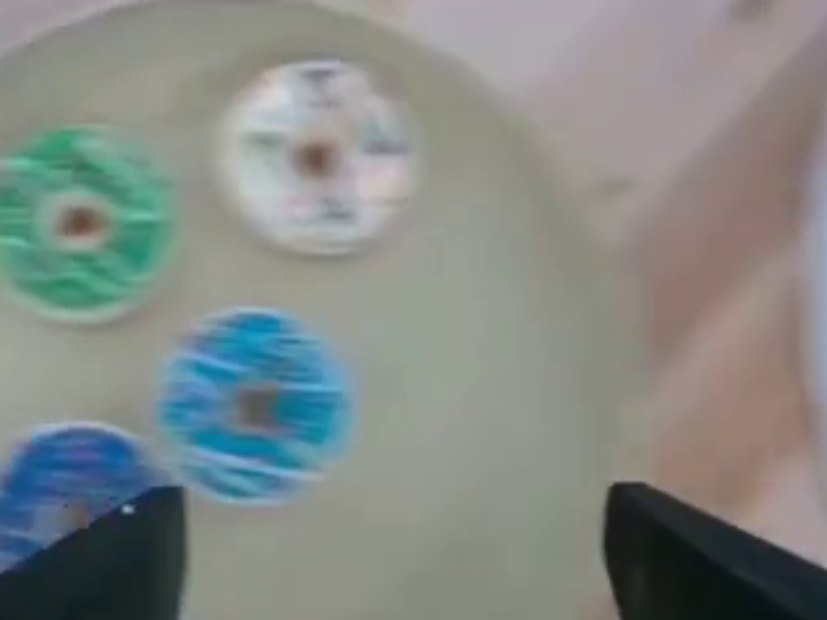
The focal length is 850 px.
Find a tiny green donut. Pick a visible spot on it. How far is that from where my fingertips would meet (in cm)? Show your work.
Where the fingertips would meet: pixel (404, 528), depth ≈ 11.0 cm
Tiny green donut: pixel (77, 205), depth ≈ 20.7 cm
Ahead = object depth - fingertip depth = 20.7 - 11.0 = 9.7 cm
Right of the fingertips ≈ -7.1 cm
Down from the fingertips ≈ -6.2 cm
Straight-line distance = √(ahead² + right² + down²) = √(9.7² + (-7.1)² + (-6.2)²) = 13.5 cm
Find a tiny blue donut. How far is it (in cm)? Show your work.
Pixel: (257, 401)
Opposite edges: (182, 348), (321, 471)
Size in pixels = √((321 - 182)² + (471 - 348)²) = 186 px
True size ≈ 4.5 cm
Distance from the camera = focal length · true size / size in pixels = 850 · 4.5 / 186 = 20.6 cm
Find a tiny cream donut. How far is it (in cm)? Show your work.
Pixel: (315, 132)
Opposite edges: (247, 87), (386, 226)
Size in pixels = √((386 - 247)² + (226 - 87)²) = 197 px
True size ≈ 4.9 cm
Distance from the camera = focal length · true size / size in pixels = 850 · 4.9 / 197 = 21.1 cm
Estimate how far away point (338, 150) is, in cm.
21.3
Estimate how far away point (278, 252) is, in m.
0.225
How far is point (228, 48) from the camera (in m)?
0.217
